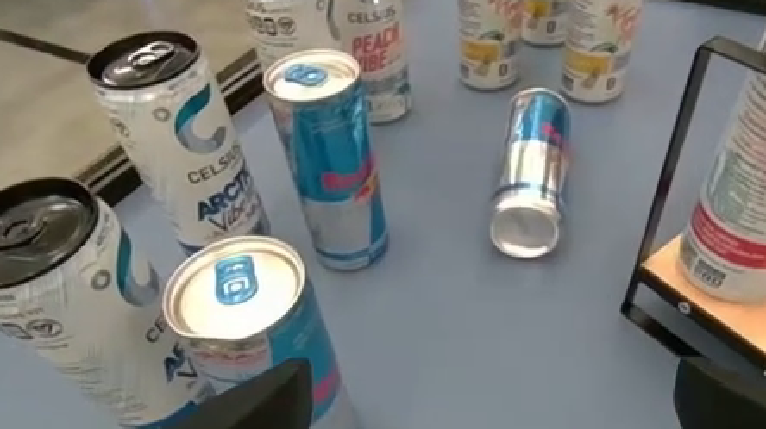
the pale can at column 482, row 74 forward distance from tips along the gripper's axis (millimetres): 434
sideways alignment to the newest can at column 42, row 264 (millimetres; count right as positive): -142
the newest can at column 42, row 264 offset from the fingertips along pointing direction (millimetres): 76
